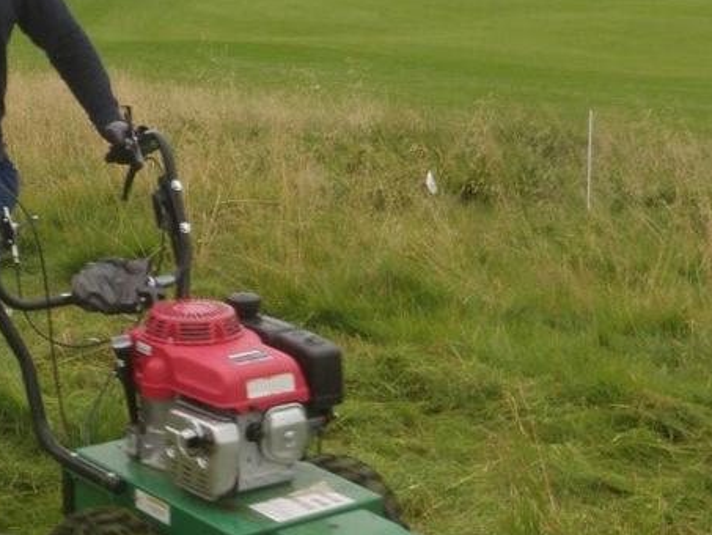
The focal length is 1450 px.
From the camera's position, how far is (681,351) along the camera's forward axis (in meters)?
6.05

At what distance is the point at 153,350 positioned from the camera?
362cm

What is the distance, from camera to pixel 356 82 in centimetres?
1645

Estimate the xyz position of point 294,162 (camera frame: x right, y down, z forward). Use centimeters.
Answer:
(-38, -64, 893)

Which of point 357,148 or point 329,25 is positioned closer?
point 357,148

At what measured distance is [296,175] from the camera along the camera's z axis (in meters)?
8.34

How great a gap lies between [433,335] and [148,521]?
292 cm

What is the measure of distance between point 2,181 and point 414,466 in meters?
1.71

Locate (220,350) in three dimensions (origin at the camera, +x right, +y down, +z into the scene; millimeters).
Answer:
(-329, 201, 3510)

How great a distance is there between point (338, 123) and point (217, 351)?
7161 millimetres

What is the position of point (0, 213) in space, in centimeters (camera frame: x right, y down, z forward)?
(-112, -17, 451)

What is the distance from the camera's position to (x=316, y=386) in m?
3.60

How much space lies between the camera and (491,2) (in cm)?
2862

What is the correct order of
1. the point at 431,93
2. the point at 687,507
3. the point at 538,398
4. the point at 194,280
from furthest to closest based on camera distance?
the point at 431,93, the point at 194,280, the point at 538,398, the point at 687,507

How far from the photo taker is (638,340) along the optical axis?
620 centimetres

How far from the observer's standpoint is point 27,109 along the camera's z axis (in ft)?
35.3

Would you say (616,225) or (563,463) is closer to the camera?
(563,463)

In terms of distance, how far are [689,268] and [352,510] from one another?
3.87 metres

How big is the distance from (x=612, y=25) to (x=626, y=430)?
18924 mm

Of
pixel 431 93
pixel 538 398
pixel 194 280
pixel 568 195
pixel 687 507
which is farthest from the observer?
pixel 431 93

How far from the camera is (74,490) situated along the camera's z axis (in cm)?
401

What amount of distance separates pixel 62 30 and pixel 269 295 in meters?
2.61

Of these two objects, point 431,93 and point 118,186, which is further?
point 431,93
